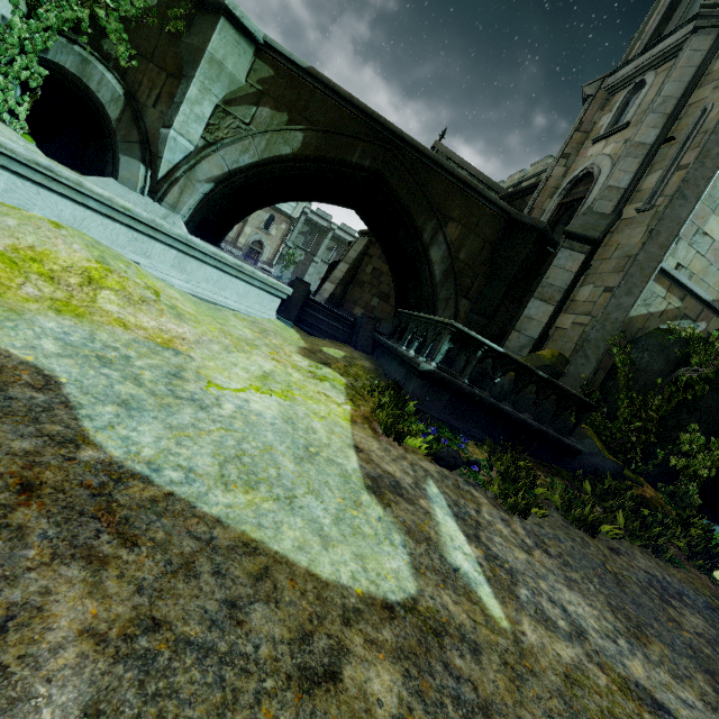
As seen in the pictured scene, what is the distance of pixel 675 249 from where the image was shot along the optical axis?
8750 mm

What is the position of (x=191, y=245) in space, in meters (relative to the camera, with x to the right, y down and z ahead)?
(-3.01, -2.05, 6.45)

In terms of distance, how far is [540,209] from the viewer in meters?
14.1

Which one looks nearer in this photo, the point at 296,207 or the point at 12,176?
the point at 12,176

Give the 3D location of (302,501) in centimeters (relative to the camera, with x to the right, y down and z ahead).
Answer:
(-44, 111, 281)

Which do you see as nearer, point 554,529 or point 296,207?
point 554,529

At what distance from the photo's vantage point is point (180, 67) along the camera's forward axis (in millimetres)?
8461

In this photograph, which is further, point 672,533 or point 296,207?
point 296,207

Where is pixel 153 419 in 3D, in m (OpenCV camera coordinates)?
(-1.58, 0.46, 2.75)

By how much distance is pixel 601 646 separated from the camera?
3.12 meters

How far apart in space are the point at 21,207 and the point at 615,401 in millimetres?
11734

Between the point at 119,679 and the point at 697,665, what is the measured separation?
5.14 meters

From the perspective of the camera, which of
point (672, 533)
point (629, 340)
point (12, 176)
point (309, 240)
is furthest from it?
point (309, 240)

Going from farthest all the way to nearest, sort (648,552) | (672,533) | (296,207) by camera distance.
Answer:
1. (296,207)
2. (672,533)
3. (648,552)

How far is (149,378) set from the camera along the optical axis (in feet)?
10.7

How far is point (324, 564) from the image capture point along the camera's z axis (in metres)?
2.30

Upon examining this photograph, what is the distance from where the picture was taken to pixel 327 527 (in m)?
2.68

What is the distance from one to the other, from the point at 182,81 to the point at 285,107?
240 cm

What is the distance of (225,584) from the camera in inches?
71.2

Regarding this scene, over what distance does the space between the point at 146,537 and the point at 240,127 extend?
988 cm

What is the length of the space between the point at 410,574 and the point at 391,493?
1030mm

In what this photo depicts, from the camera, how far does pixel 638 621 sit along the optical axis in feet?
12.4

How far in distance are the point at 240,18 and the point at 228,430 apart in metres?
9.80
